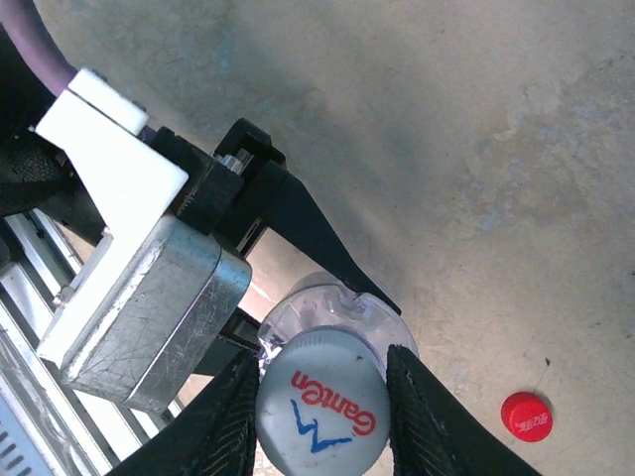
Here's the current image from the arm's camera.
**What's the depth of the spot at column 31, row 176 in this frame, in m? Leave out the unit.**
0.13

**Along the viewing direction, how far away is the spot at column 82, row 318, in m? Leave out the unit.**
0.11

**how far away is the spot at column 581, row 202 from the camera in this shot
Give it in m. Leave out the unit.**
0.26

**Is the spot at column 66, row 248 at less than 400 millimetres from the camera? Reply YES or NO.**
YES

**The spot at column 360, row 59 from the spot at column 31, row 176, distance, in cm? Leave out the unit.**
22

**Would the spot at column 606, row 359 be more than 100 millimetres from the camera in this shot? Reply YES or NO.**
YES

